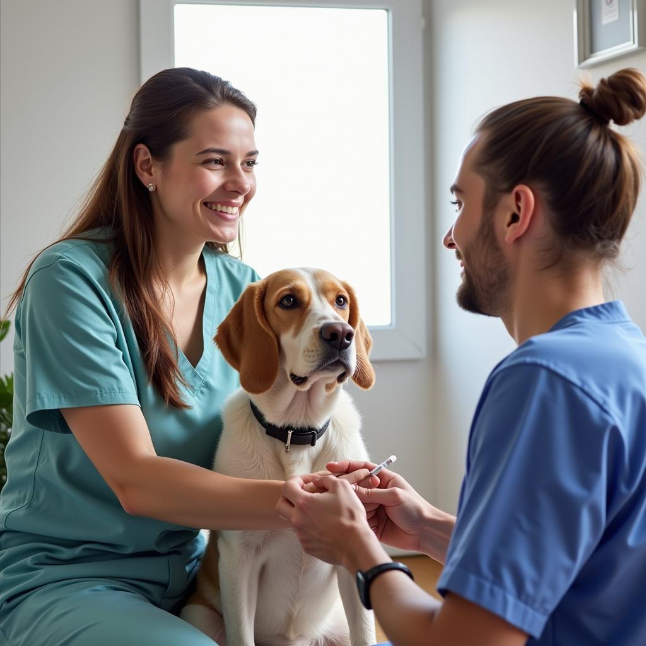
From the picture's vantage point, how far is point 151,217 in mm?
1688

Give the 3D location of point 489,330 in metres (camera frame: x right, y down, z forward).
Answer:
(0.61, 0.03, 2.85)

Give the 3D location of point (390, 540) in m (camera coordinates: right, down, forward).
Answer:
(0.12, 0.39, 1.39)

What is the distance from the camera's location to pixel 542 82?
248cm

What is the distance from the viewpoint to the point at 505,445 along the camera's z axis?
0.77 m

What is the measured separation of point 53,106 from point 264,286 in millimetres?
1743

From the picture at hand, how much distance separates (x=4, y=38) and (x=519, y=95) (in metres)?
1.87

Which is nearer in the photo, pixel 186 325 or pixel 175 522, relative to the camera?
pixel 175 522

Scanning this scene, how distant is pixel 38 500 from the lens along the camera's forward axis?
4.88 feet

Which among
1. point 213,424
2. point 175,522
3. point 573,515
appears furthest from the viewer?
point 213,424

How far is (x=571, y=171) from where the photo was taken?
0.89 m

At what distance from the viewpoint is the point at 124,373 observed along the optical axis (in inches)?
56.6

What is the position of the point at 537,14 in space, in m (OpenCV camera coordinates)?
(0.69, -0.99, 2.51)

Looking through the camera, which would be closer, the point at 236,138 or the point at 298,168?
the point at 236,138

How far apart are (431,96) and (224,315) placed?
6.23 feet

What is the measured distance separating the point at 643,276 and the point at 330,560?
1.40 meters

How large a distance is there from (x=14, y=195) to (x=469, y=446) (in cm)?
250

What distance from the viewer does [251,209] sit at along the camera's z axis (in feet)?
10.6

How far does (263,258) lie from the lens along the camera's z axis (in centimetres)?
325

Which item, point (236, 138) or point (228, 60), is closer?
point (236, 138)

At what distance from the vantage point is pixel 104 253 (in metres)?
1.58

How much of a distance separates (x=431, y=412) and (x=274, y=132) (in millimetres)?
1349

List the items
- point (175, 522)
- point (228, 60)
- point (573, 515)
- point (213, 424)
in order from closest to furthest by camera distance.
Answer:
point (573, 515) < point (175, 522) < point (213, 424) < point (228, 60)
